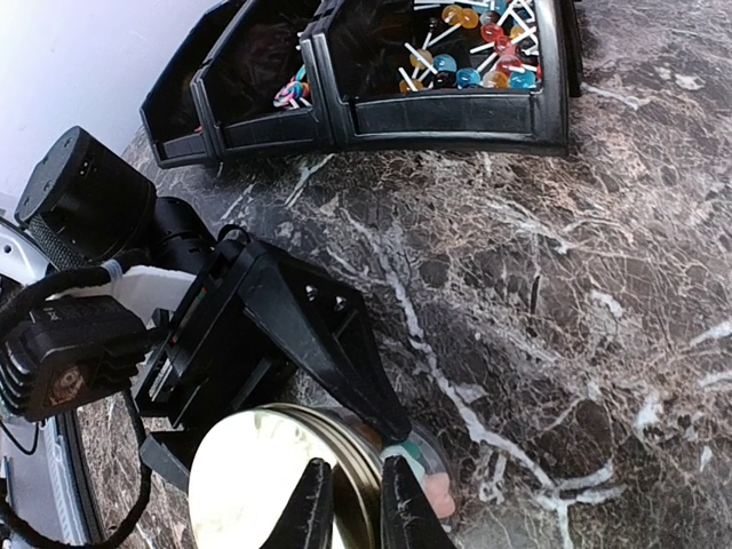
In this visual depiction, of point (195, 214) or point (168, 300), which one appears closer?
point (168, 300)

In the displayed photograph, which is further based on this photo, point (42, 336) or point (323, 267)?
point (323, 267)

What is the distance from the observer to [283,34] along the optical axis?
0.29 meters

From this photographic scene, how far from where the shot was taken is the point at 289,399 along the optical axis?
0.668 feet

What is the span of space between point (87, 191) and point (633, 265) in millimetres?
244

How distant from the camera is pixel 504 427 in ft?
0.47

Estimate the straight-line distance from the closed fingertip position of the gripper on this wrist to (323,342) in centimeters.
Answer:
5.0

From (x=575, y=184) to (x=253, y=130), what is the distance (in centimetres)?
19.9

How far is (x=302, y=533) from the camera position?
61 mm

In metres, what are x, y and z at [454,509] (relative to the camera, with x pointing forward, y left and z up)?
(0.138, -0.041, -0.096)

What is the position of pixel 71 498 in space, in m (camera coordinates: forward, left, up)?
(0.311, 0.319, -0.251)

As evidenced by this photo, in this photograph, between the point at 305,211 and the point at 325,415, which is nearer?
the point at 325,415

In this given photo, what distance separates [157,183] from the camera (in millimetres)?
416

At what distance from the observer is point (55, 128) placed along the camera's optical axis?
508mm

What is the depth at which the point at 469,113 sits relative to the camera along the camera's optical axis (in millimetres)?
156

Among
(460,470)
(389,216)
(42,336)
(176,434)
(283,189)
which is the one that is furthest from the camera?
(283,189)

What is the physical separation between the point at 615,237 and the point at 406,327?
104 mm

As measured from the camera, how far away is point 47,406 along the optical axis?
96 millimetres

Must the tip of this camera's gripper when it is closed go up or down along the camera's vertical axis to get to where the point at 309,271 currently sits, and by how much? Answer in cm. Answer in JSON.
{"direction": "up", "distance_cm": 5.3}

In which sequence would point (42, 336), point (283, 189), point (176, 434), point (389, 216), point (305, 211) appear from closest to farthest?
1. point (42, 336)
2. point (176, 434)
3. point (389, 216)
4. point (305, 211)
5. point (283, 189)

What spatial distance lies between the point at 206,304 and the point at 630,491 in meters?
0.18

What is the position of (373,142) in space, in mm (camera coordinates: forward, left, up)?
(192, -9, 68)

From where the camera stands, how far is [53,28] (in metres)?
0.41

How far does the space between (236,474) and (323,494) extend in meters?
0.06

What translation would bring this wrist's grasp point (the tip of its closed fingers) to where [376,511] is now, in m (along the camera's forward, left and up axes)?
(-0.026, -0.004, 0.006)

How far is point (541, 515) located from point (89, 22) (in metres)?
0.79

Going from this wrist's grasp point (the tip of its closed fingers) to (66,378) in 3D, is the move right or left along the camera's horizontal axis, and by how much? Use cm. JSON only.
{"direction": "left", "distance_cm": 9.1}
